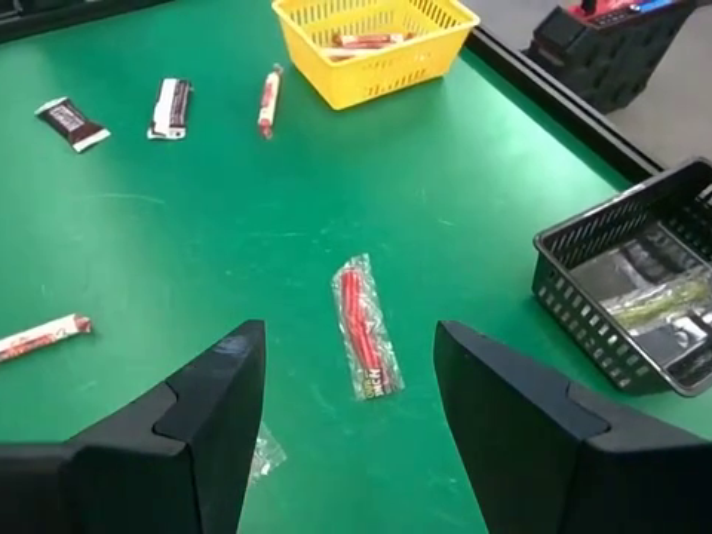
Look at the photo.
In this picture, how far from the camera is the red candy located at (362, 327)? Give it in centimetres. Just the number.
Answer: 30.9
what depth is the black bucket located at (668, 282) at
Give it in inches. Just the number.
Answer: 13.4
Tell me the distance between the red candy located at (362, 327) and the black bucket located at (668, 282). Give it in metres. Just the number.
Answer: 0.211
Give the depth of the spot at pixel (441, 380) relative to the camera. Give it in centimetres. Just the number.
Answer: 10.4
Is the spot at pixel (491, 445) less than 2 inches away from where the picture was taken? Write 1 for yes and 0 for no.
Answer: 0
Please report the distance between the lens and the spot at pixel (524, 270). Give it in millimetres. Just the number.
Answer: 346
